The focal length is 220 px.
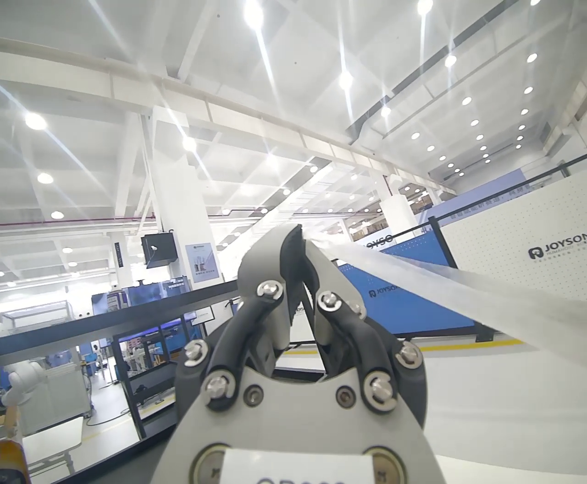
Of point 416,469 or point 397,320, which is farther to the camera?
point 397,320

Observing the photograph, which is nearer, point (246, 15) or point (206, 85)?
point (246, 15)

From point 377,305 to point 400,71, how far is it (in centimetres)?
753.5

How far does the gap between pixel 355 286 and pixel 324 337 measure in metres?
2.698

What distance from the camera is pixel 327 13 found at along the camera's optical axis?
4.716 meters

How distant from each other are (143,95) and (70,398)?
5.383 meters

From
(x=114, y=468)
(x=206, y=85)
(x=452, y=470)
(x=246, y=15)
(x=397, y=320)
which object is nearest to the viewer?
(x=452, y=470)

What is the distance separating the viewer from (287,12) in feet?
15.076

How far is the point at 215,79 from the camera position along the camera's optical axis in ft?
18.017

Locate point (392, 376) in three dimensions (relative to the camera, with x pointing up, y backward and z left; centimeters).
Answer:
(-3.9, -6.2, -2.7)

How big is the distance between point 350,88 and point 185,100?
480.0 centimetres

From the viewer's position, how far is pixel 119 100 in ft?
13.202

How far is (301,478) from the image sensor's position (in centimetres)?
4.5

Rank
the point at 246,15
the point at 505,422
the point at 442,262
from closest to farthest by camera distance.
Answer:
the point at 505,422 < the point at 442,262 < the point at 246,15

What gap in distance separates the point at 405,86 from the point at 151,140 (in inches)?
301.07

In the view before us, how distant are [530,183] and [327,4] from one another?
5.862 metres

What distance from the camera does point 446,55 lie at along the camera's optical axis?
6.047 metres

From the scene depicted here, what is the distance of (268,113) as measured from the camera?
6.722 m

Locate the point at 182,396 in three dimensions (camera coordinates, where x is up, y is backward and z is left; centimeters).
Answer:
(-4.5, -6.1, 3.4)

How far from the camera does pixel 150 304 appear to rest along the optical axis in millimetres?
416

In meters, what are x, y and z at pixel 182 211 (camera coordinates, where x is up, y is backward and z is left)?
(0.632, -4.417, 2.389)

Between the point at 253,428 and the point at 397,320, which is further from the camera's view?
the point at 397,320

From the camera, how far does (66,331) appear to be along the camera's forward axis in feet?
1.065
